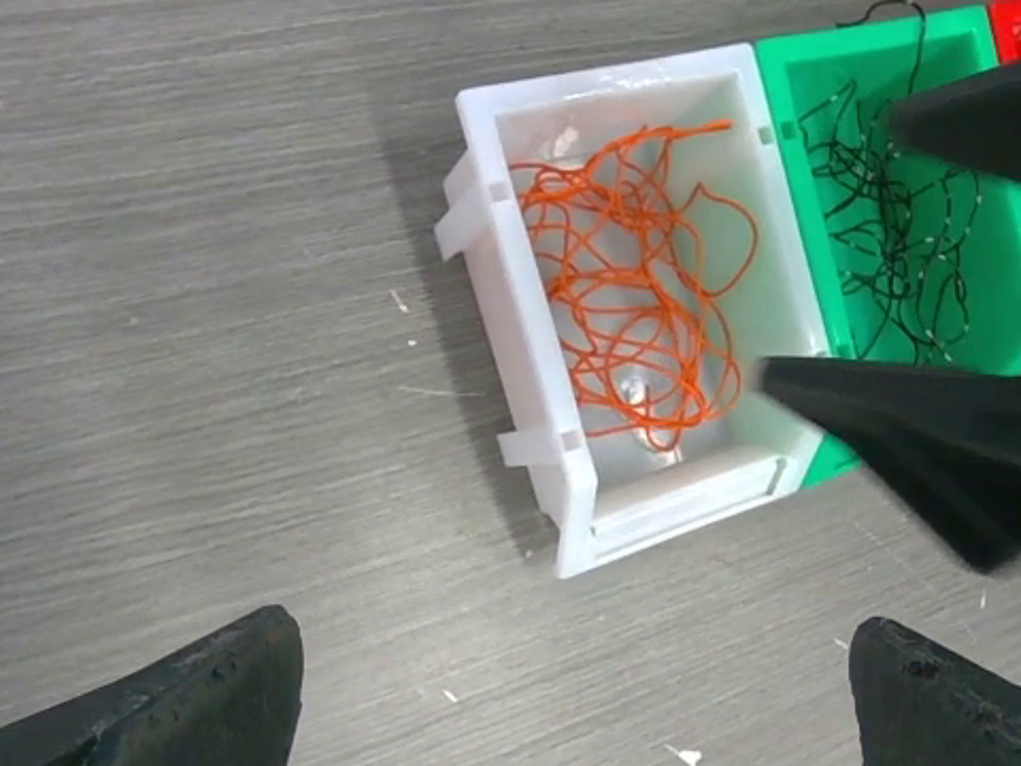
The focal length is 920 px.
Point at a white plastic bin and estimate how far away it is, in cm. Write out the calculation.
Position in the image: (628, 494)
Endpoints: (577, 73), (694, 529)
Size in pixels = sqrt((694 - 577)^2 + (529 - 73)^2) = 471 px
True size ≈ 18.4 cm
Distance = focal length * true size / size in pixels = 920 * 18.4 / 471 = 35.9 cm
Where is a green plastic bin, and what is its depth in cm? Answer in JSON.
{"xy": [866, 54], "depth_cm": 37.7}
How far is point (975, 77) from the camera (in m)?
0.235
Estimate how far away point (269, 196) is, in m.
0.359
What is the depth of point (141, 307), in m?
0.344
